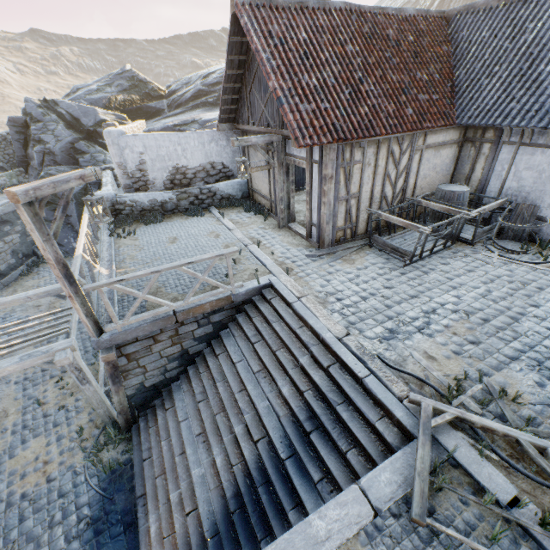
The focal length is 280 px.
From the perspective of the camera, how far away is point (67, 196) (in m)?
4.70

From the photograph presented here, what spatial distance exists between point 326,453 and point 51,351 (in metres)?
5.69

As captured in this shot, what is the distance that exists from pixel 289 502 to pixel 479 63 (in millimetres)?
12013

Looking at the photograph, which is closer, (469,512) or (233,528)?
(469,512)

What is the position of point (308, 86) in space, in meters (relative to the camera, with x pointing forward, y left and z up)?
(6.67, -0.80, 4.57)

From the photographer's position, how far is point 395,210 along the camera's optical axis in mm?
8164

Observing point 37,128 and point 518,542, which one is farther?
point 37,128

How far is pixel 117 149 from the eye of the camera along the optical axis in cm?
1029

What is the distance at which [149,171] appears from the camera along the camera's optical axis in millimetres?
11016

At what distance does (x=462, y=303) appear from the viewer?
5859 mm

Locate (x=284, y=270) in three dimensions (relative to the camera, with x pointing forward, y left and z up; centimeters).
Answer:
(739, -24, 13)

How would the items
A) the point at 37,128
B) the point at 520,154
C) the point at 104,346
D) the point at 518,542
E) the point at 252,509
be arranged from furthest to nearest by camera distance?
the point at 37,128, the point at 520,154, the point at 104,346, the point at 252,509, the point at 518,542

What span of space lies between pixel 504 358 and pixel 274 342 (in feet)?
13.5

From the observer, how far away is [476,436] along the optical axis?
363 cm

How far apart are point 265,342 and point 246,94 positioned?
801 centimetres

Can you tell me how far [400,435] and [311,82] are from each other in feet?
25.0

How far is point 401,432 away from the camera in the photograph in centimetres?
389

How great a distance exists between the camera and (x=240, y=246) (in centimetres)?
874

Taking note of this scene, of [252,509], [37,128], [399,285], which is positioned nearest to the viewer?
[252,509]

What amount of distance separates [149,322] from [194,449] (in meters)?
2.82

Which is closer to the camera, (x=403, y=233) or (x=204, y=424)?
(x=204, y=424)

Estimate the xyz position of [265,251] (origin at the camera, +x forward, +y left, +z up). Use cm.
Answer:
(835, 30, 72)

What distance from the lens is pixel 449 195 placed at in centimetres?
836
